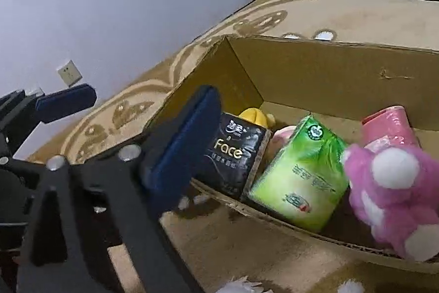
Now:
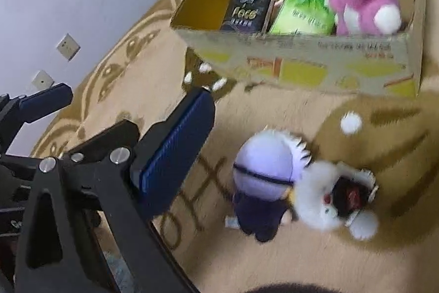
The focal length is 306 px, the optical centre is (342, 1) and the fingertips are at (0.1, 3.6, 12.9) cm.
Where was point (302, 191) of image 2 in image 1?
out of view
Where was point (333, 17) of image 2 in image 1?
[347, 181]
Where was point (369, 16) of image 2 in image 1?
[398, 231]
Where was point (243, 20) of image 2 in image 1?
[226, 159]
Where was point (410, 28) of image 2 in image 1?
out of view
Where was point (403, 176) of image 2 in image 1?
out of view
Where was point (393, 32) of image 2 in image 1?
[428, 258]
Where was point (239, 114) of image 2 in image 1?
[219, 244]
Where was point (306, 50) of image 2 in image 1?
[303, 236]
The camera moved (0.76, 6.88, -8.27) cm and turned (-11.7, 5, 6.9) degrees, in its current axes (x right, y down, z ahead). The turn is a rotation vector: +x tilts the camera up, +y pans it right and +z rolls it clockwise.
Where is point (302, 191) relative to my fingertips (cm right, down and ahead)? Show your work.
Match in image 1: out of view, so can't triangulate
Depth by eye ≈ 21.2 cm
Right of the camera ≈ -3.3 cm
Down from the camera ≈ 15.4 cm
From the fingertips = (right, down, depth) − fingertips = (-3.3, 15.4, 21.2) − (0.1, 3.6, 12.9) = (-3.4, 11.8, 8.3) cm
Would the fingertips close on that exact spot? no
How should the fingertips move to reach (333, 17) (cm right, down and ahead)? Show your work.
Match in image 1: (347, 181)
Lens distortion: too large to triangulate
Depth by eye ≈ 29.2 cm
Right of the camera = (x − centre x) × depth ÷ focal length = (333 − 342) × 29.2 ÷ 306 = -0.9 cm
Down from the camera = (y − centre y) × depth ÷ focal length = (17 − 1) × 29.2 ÷ 306 = 1.5 cm
From the fingertips = (right, down, depth) − fingertips = (-0.9, 1.5, 29.2) − (0.1, 3.6, 12.9) = (-1.0, -2.1, 16.3) cm
Would the fingertips close on that exact spot? no
